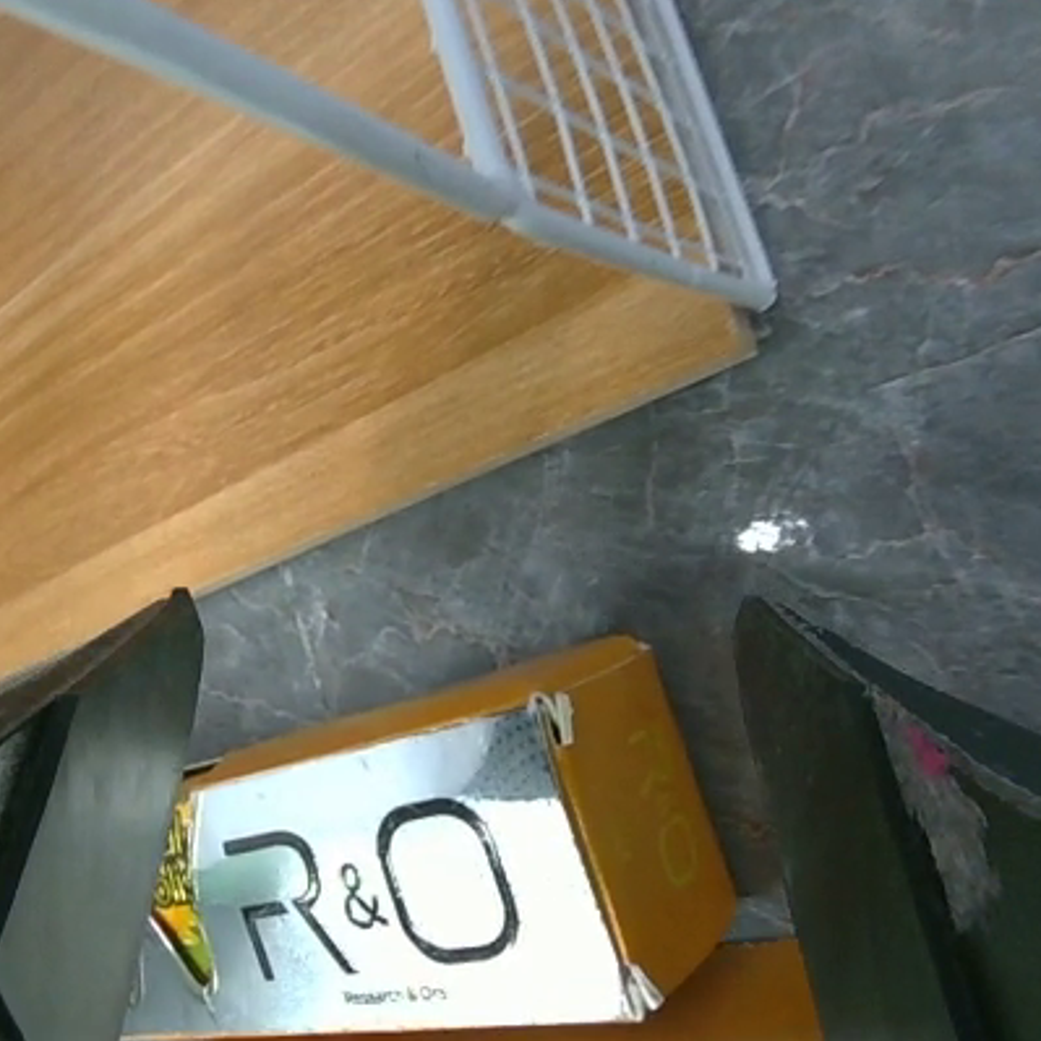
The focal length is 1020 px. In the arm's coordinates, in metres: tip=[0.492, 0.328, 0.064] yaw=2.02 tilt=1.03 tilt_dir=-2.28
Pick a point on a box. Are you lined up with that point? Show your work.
Box: pixel (481, 854)
Going straight down, the gripper lands at: (609, 605)
Error right in the image ≈ -0.001 m
Error up in the image ≈ -0.034 m
Image right, in the arm's axes = (cos(yaw), sin(yaw)) = (cos(2.02), sin(2.02)) = (-0.434, 0.901)
Image up, in the arm's axes = (-sin(yaw), cos(yaw)) = (-0.901, -0.434)
Move = error right · image right + error up · image up = -0.001 · (-0.434, 0.901) + (-0.034) · (-0.901, -0.434) = (0.031, 0.014) m
Goal = tip + move = (0.492, 0.328) + (0.031, 0.014) = (0.523, 0.342) m
Distance to move = √(0.031² + 0.014²) = 0.034 m
Lined up (within 0.02 m)? 0.034 ≥ 0.02, so no
